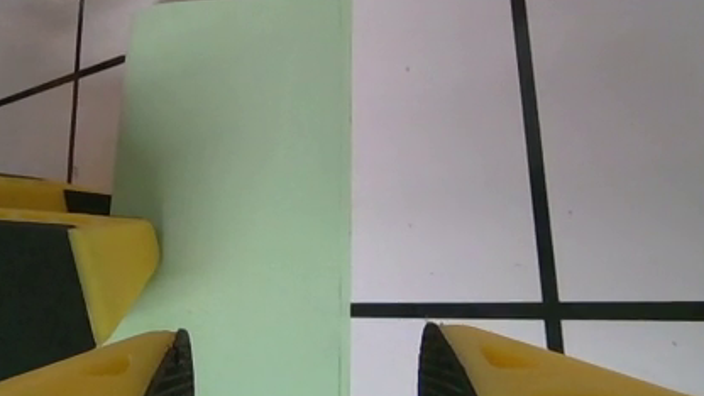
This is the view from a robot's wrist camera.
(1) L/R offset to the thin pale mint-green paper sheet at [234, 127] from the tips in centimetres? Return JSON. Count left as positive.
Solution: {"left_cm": 2.2}
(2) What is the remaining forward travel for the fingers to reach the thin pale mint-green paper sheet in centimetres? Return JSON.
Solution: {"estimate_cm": 13.6}
